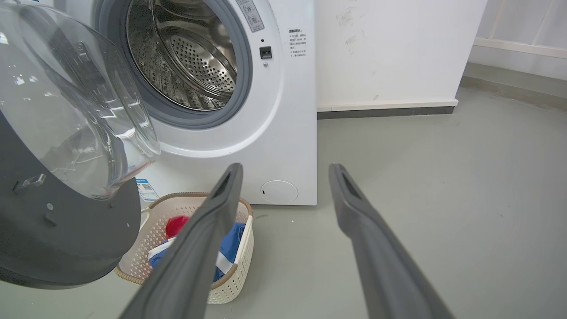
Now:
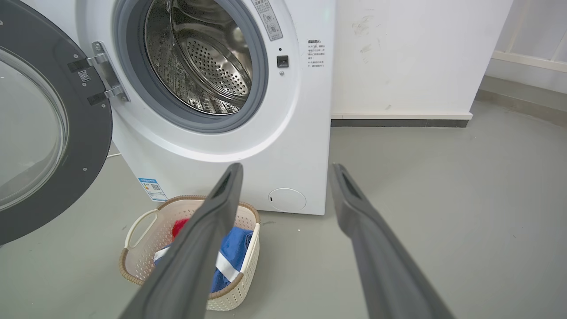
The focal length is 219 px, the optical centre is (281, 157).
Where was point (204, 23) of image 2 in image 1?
[188, 20]
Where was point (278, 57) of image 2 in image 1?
[261, 49]
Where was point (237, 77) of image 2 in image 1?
[224, 73]
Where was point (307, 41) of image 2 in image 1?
[288, 31]
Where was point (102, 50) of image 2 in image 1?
[84, 50]
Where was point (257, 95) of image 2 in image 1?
[242, 89]
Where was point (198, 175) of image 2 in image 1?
[188, 172]
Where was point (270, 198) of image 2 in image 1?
[262, 191]
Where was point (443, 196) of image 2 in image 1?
[431, 180]
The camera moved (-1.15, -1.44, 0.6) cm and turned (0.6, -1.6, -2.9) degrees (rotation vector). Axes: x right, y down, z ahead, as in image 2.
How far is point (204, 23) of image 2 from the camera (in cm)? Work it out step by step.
In image 1: (188, 20)
Lens distortion: small
With the camera's turn undone = (188, 20) rotated by (-0.6, 1.6, 2.9) degrees = (203, 20)
Shift in y = 20 - 23 = -3 px, too small to triangulate
Depth ≈ 74.2 cm
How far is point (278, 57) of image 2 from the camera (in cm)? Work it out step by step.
In image 1: (261, 49)
Lens distortion: small
With the camera's turn undone = (261, 49) rotated by (-0.6, 1.6, 2.9) degrees = (273, 51)
Shift in y = 51 - 57 = -6 px, too small to triangulate
Depth ≈ 41.9 cm
